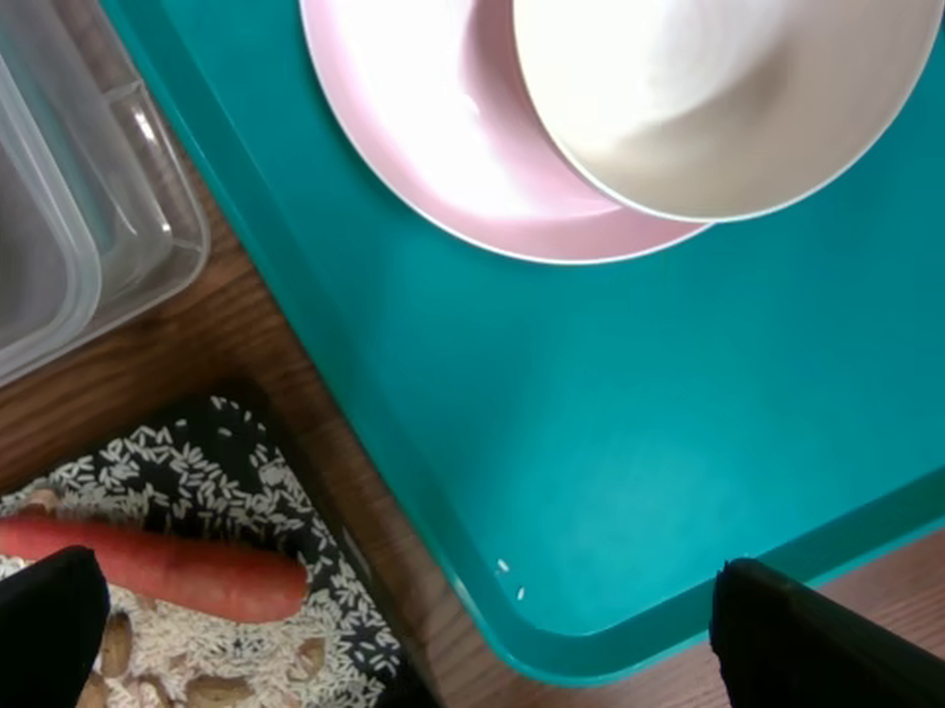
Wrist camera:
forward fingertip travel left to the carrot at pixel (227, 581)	110 millimeters
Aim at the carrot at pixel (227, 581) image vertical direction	down
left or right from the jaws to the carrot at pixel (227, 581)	left
